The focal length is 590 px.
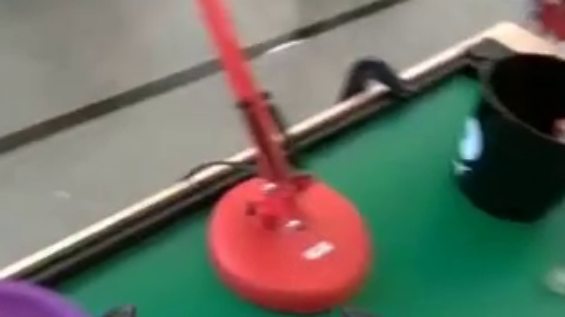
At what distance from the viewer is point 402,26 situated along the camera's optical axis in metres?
2.616

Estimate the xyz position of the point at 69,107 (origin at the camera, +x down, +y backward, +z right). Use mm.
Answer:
(-173, -1911, -712)

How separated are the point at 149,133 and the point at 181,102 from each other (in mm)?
200

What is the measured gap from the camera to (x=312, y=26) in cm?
252.0

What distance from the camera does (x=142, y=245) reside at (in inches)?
20.53

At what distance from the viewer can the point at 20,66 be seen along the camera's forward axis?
2038 millimetres

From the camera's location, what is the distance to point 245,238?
0.518 m

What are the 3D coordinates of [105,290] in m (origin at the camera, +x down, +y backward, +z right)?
(0.113, -0.479, -0.151)

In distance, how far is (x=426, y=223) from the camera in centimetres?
61.2

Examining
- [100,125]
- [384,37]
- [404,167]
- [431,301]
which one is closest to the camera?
[431,301]

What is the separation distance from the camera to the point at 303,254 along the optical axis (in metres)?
0.515

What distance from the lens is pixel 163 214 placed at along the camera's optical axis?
539 millimetres

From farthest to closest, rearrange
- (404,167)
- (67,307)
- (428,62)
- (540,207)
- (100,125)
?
(100,125) > (428,62) > (404,167) > (540,207) > (67,307)

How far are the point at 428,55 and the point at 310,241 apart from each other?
206.9 cm

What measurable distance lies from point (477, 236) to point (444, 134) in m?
0.152

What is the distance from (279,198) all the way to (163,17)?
2074 mm

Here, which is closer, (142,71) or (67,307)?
(67,307)

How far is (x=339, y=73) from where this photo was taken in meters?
2.279

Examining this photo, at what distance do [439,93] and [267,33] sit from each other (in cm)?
171.1

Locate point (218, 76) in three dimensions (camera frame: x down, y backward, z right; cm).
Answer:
(-29.0, -215.6, -23.9)

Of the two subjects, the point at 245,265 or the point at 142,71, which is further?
the point at 142,71

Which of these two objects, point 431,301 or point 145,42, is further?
point 145,42

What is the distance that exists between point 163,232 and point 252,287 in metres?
0.106
